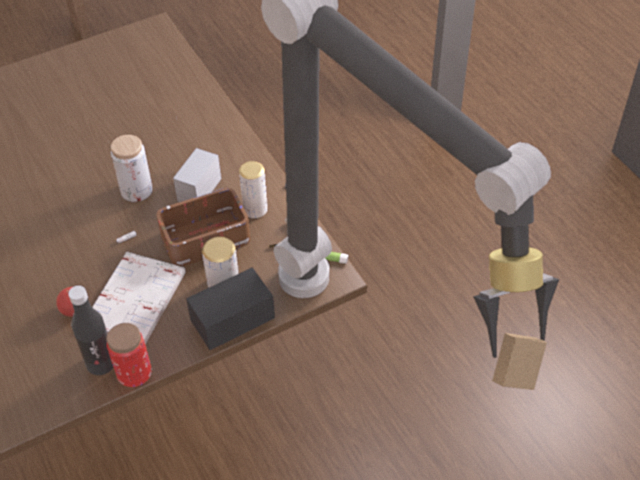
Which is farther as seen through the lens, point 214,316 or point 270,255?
point 270,255

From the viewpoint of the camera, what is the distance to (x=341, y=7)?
3.89 meters

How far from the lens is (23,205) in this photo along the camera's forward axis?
2.21 metres

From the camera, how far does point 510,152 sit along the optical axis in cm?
151.9

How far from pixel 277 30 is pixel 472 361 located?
1.55 meters

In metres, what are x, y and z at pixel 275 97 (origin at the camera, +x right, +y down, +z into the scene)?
(-0.162, -0.520, 3.551)

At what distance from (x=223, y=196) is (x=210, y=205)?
0.04m

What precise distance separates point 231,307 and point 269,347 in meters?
0.95

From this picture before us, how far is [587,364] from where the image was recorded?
9.178ft

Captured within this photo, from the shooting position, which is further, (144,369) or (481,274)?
(481,274)

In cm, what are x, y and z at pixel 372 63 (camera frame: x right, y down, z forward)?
(8.0, -27.0, 148.8)

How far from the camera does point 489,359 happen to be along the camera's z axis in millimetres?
2813

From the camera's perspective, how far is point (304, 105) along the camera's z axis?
1.63 metres

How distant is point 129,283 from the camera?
2038 mm

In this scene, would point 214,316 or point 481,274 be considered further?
point 481,274

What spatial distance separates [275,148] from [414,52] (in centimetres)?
72.5

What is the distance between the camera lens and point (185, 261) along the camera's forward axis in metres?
2.08
